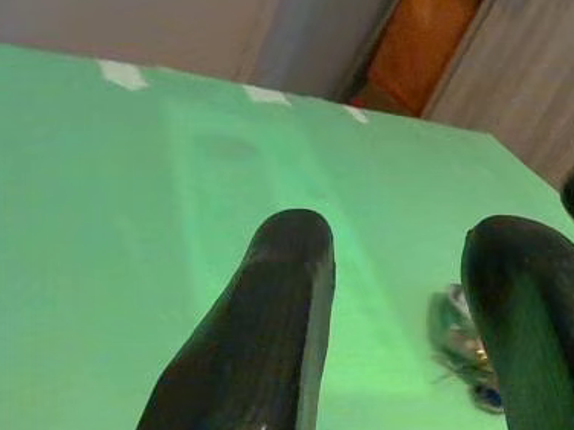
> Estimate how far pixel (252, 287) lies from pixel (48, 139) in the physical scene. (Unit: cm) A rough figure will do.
39 cm
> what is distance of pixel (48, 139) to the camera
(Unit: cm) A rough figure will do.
43 cm
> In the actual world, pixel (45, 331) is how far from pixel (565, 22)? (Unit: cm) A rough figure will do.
99 cm
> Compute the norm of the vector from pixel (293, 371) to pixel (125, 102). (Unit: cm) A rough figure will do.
48 cm
